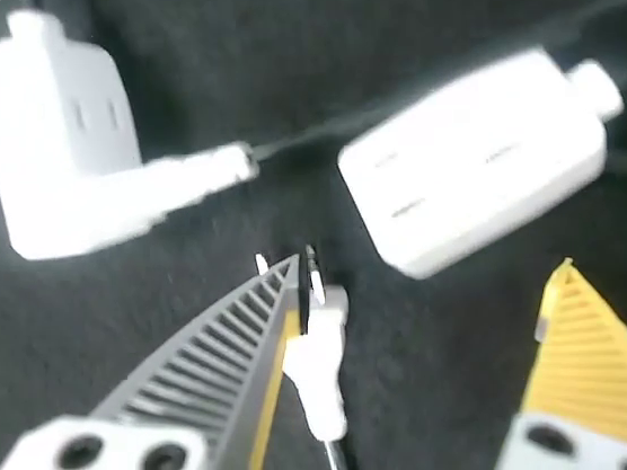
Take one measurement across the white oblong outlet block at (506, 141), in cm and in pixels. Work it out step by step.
Actual size ≈ 5.5 cm
Opposite edges: (363, 221), (603, 88)
Size in pixels = √((603 - 363)² + (221 - 88)²) = 274 px
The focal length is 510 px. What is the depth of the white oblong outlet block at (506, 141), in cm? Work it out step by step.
Depth = focal length × actual size / size in pixels = 510 × 5.5 / 274 = 10.2 cm
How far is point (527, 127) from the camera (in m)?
0.100
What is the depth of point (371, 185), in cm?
10.8
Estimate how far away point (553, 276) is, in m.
0.117
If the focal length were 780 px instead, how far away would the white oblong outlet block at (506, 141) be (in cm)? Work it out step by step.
Depth = focal length × actual size / size in pixels = 780 × 5.5 / 274 = 15.7 cm
